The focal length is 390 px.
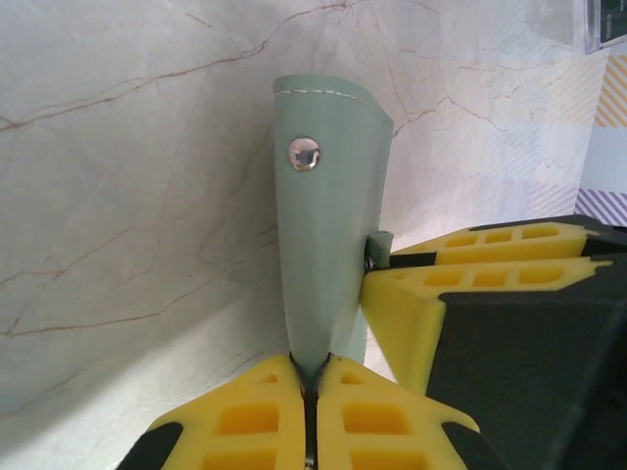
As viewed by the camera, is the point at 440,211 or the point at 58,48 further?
the point at 440,211

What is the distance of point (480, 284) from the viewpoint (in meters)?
0.101

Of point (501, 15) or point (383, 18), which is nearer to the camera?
point (383, 18)

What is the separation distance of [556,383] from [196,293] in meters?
0.088

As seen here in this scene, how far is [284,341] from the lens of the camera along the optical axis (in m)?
0.135

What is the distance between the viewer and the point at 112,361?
9.1cm

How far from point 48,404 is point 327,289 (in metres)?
0.066

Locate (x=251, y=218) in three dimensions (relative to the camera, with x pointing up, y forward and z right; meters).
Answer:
(0.005, 0.111, -0.016)

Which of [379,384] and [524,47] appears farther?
[524,47]

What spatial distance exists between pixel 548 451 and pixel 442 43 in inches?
6.09

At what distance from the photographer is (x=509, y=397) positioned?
0.089 metres

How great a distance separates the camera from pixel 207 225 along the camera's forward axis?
10.1 cm

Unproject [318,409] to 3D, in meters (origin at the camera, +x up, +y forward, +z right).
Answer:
(-0.030, 0.066, 0.002)

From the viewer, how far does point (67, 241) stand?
0.255 feet

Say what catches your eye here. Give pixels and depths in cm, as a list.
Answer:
- metal snap stud (304, 154): 7.5 cm
- card holder (328, 255): 8.1 cm

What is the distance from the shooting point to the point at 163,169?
3.50 inches

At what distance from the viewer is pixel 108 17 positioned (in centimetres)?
7.4

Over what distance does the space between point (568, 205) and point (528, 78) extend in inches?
11.07
